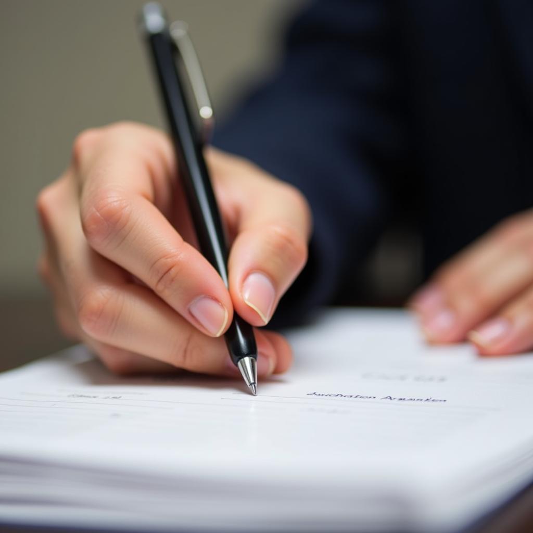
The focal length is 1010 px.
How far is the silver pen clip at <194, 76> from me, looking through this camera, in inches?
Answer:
14.0 inches
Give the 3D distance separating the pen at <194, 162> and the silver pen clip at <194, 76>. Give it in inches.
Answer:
2.5 inches
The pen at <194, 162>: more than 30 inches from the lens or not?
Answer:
no
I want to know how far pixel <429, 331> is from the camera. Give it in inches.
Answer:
13.3 inches
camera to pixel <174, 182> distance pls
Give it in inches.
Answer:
12.8 inches
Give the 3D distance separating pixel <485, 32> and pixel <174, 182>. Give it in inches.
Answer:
8.2 inches
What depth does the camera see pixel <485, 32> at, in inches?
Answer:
18.3 inches
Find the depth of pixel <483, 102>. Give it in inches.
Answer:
18.7 inches
